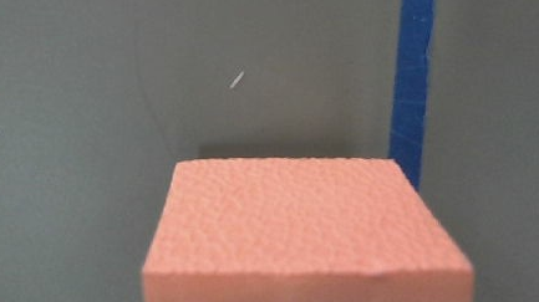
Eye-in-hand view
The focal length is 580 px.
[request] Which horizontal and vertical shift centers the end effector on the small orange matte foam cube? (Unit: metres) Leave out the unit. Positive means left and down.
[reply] [0.003, -0.027]
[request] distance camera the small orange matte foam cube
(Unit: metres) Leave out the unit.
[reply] 0.111
